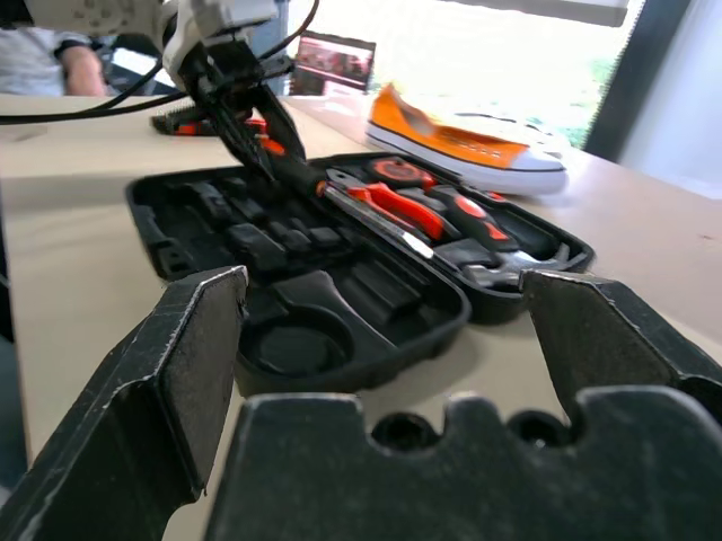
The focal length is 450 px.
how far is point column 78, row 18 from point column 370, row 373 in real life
Point column 370, row 373 and point column 78, row 18 are 31.2 cm apart.
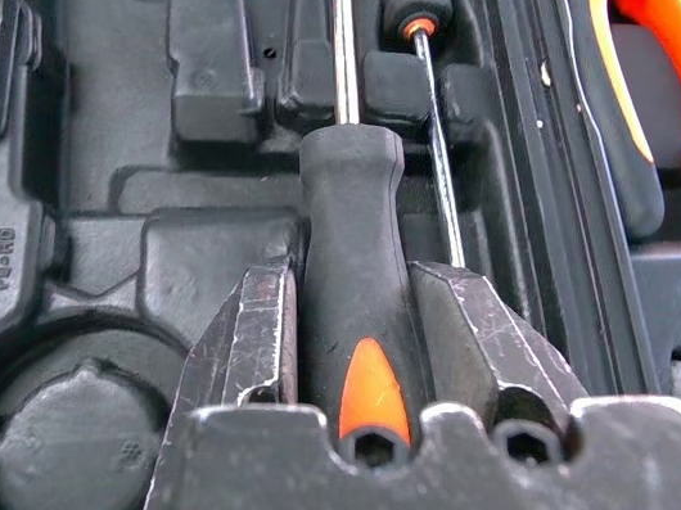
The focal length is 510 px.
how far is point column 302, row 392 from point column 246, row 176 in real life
Point column 246, row 176 and point column 302, row 392 are 7.4 cm apart.
